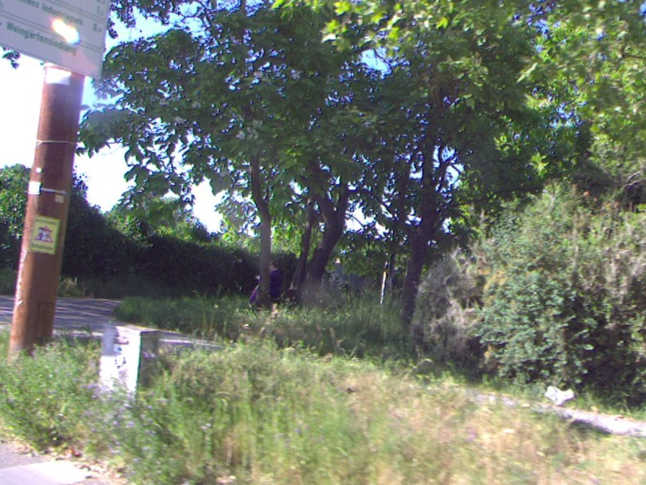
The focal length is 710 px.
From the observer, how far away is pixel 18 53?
6.29 metres

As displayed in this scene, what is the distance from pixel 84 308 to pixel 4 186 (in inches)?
276

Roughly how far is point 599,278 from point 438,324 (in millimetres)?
2382

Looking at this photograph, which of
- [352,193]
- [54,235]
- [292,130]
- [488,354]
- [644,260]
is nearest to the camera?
[54,235]

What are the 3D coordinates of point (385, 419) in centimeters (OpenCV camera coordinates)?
(45, 122, 501)

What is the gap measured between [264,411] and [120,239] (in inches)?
655

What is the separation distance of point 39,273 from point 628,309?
6683 millimetres

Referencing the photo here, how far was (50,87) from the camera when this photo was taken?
6606 mm

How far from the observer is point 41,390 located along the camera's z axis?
214 inches

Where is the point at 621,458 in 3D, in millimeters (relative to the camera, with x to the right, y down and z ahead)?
(2178, 1510, 4877)

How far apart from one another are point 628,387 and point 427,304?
122 inches

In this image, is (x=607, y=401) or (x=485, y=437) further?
(x=607, y=401)

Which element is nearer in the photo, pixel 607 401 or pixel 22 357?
pixel 22 357

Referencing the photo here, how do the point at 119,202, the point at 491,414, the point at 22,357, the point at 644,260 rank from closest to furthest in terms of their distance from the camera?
the point at 491,414 < the point at 22,357 < the point at 644,260 < the point at 119,202

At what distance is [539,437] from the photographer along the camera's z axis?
4998 mm

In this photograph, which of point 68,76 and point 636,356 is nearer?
point 68,76

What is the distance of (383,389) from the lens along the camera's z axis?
19.4 ft

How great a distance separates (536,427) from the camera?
17.0ft

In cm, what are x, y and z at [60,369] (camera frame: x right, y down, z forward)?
(-182, 86, 516)

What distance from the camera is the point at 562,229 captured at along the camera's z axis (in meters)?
9.73

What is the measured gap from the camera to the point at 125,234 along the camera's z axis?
22358 millimetres

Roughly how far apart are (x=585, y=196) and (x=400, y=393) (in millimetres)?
5438

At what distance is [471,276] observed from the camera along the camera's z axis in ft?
32.1
